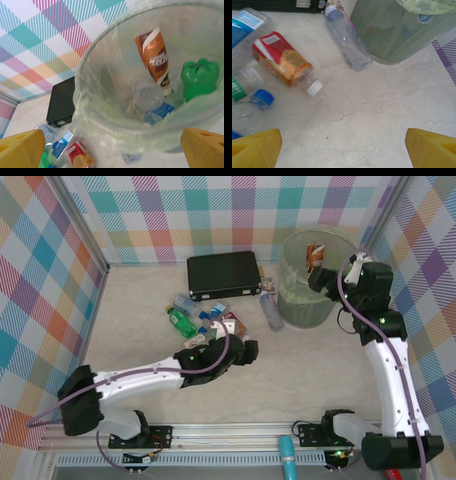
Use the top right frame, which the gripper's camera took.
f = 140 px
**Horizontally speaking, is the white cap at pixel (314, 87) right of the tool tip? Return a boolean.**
False

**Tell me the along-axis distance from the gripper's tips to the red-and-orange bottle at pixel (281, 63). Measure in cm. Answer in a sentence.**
The approach depth from the fingertips to the red-and-orange bottle at pixel (281, 63) is about 14.9 centimeters.

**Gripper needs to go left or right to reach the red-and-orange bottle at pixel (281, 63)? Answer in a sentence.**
In the photo, the red-and-orange bottle at pixel (281, 63) is found to the left of the gripper.

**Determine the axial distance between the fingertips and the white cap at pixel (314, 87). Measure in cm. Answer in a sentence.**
The white cap at pixel (314, 87) lies ahead of the gripper tips, along the gripper axis, by 14.8 centimeters.

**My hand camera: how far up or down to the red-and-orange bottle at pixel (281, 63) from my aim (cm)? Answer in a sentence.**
To bring the jaws onto the red-and-orange bottle at pixel (281, 63) vertically in the wrist view, the gripper should travel 0.5 centimeters up.

